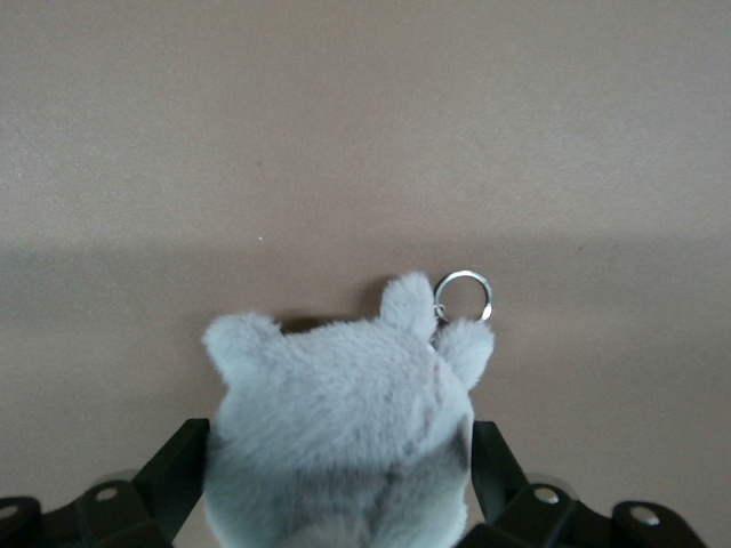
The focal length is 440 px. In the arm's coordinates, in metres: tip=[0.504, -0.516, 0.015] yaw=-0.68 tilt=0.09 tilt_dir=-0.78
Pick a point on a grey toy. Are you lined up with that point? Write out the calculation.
Grey toy: pixel (343, 424)
Where the gripper would land: (341, 446)
Gap right in the image ~ 0.001 m
Gap up in the image ~ 0.024 m
Image right, in the arm's axes = (cos(yaw), sin(yaw)) = (cos(-0.68), sin(-0.68)) = (0.778, -0.629)
Image up, in the arm's axes = (-sin(yaw), cos(yaw)) = (0.629, 0.778)
Move = gap right * image right + gap up * image up = 0.001 * (0.778, -0.629) + 0.024 * (0.629, 0.778) = (0.016, 0.018) m
Goal = tip + move = (0.504, -0.516) + (0.016, 0.018) = (0.520, -0.498) m
Length of the move = sqrt(0.016**2 + 0.018**2) = 0.024 m
Lined up (within 0.02 m)? 0.024 >= 0.02, so no
